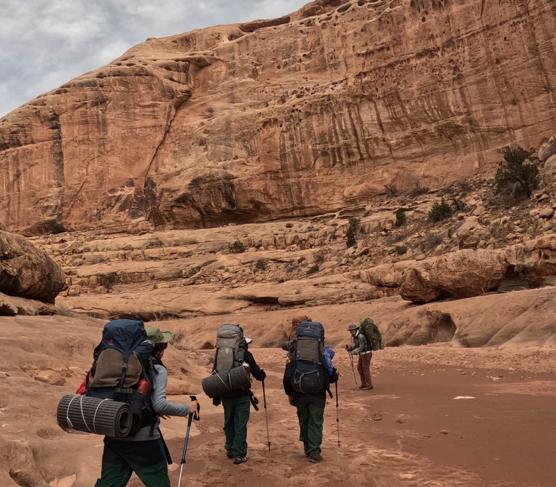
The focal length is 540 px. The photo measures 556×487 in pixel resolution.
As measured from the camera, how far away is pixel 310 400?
609 centimetres

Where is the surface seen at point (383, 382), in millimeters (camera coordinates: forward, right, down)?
(12415, 2439, 3218)

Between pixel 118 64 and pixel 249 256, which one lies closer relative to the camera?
pixel 249 256

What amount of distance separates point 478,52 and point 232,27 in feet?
108

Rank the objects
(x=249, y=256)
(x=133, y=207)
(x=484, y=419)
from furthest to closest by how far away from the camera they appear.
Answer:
1. (x=133, y=207)
2. (x=249, y=256)
3. (x=484, y=419)

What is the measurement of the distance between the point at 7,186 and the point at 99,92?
47.5 ft

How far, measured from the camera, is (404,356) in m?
15.9

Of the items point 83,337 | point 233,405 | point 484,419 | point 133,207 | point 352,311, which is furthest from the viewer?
point 133,207

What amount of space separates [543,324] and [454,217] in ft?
62.3

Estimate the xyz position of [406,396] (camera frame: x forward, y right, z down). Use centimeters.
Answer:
(1014, 242, 290)

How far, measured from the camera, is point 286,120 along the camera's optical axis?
48.0 metres

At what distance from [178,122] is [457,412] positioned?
53.3m

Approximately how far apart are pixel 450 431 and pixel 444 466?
1634 mm

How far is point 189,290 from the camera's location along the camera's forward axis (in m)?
34.5

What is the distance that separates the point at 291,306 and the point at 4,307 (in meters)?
17.9

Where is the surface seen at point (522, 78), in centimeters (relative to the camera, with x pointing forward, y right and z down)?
(3772, 1641, -1103)

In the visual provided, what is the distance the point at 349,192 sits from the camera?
148 feet

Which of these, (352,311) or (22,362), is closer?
(22,362)

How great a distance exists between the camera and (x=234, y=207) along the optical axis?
47.6 metres

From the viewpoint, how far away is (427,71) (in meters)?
42.0

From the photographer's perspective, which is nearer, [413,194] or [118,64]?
[413,194]

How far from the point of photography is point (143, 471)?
148 inches

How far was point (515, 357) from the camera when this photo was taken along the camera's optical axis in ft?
41.0
